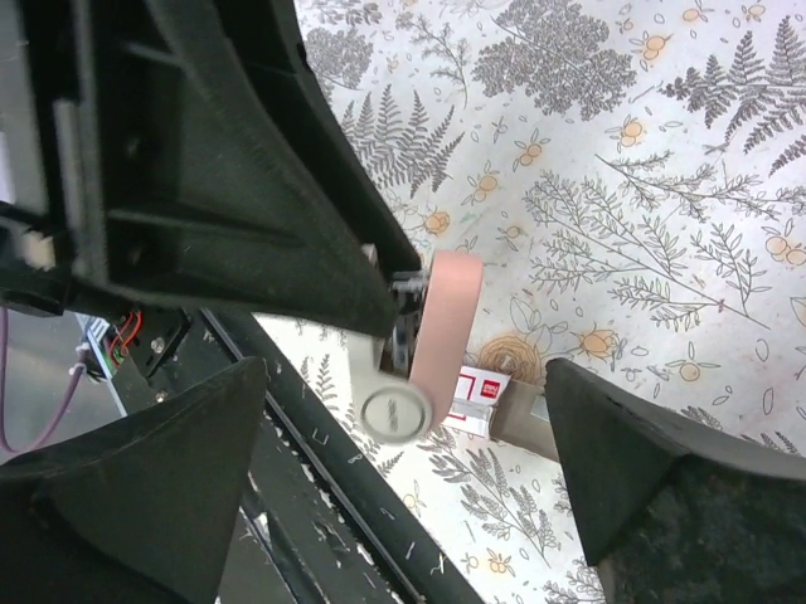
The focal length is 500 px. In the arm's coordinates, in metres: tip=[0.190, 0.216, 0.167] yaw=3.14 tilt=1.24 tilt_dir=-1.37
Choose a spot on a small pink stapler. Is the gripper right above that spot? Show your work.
Small pink stapler: at (404, 376)
Where the gripper would land: (419, 373)
Offset right in the image ~ -0.006 m
Offset up in the image ~ -0.001 m
Image right, in the arm's axes = (cos(yaw), sin(yaw)) = (cos(3.14), sin(3.14)) = (-1.000, 0.002)
Image up, in the arm's axes = (-sin(yaw), cos(yaw)) = (-0.002, -1.000)
Move = offset right * image right + offset up * image up = -0.006 * (-1.000, 0.002) + (-0.001) * (-0.002, -1.000) = (0.006, 0.001) m
New position = tip + move = (0.190, 0.216) + (0.006, 0.001) = (0.196, 0.217) m
Distance to move = sqrt(0.006**2 + 0.001**2) = 0.006 m
Lined up (within 0.02 m)? 0.006 < 0.02, so yes
